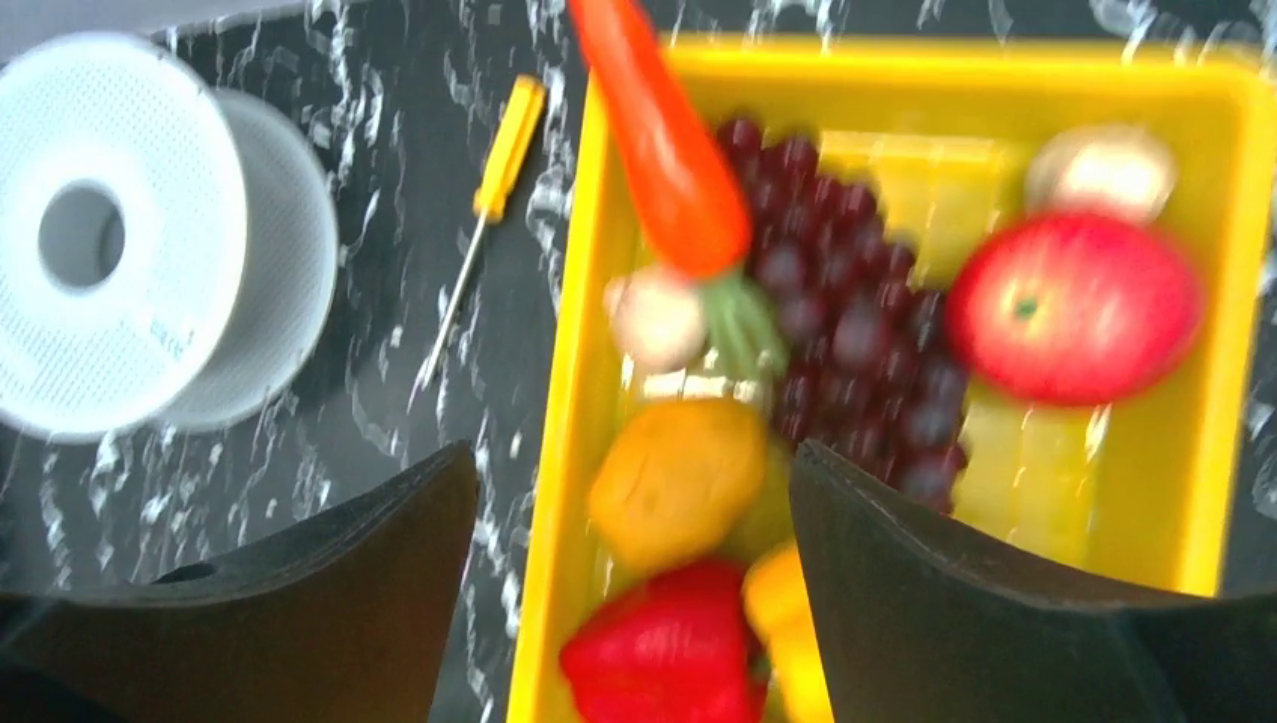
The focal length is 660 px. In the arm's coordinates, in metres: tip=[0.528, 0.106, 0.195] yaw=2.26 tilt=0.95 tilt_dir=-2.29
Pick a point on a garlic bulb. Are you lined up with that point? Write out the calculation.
Garlic bulb: at (1101, 169)
Spot straight below the gripper: (697, 431)
Offset right in the image ≈ 0.153 m
Offset up in the image ≈ 0.097 m
Image right, in the arm's axes = (cos(yaw), sin(yaw)) = (cos(2.26), sin(2.26)) = (-0.636, 0.772)
Image up, in the arm's axes = (-sin(yaw), cos(yaw)) = (-0.772, -0.636)
Move = offset right × image right + offset up × image up = 0.153 × (-0.636, 0.772) + 0.097 × (-0.772, -0.636) = (-0.172, 0.056) m
New position = tip + move = (0.528, 0.106) + (-0.172, 0.056) = (0.356, 0.162) m
Length of the move = √((-0.172)² + 0.056²) = 0.181 m
Lined up (within 0.02 m)? 0.181 ≥ 0.02, so no
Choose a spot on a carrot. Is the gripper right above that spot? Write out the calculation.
Carrot: at (688, 202)
Spot straight below the gripper: (697, 431)
Offset right in the image ≈ 0.000 m
Offset up in the image ≈ 0.089 m
Image right, in the arm's axes = (cos(yaw), sin(yaw)) = (cos(2.26), sin(2.26)) = (-0.636, 0.772)
Image up, in the arm's axes = (-sin(yaw), cos(yaw)) = (-0.772, -0.636)
Move = offset right × image right + offset up × image up = 0.000 × (-0.636, 0.772) + 0.089 × (-0.772, -0.636) = (-0.069, -0.057) m
New position = tip + move = (0.528, 0.106) + (-0.069, -0.057) = (0.459, 0.049) m
Length of the move = √((-0.069)² + (-0.057)²) = 0.089 m
Lined up (within 0.02 m)? 0.089 ≥ 0.02, so no
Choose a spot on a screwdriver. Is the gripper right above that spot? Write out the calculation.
Screwdriver: at (524, 104)
Spot straight below the gripper: (697, 431)
Offset right in the image ≈ -0.088 m
Offset up in the image ≈ 0.161 m
Image right, in the arm's axes = (cos(yaw), sin(yaw)) = (cos(2.26), sin(2.26)) = (-0.636, 0.772)
Image up, in the arm's axes = (-sin(yaw), cos(yaw)) = (-0.772, -0.636)
Move = offset right × image right + offset up × image up = -0.088 × (-0.636, 0.772) + 0.161 × (-0.772, -0.636) = (-0.068, -0.170) m
New position = tip + move = (0.528, 0.106) + (-0.068, -0.170) = (0.460, -0.064) m
Length of the move = √((-0.068)² + (-0.170)²) = 0.183 m
Lined up (within 0.02 m)? 0.183 ≥ 0.02, so no
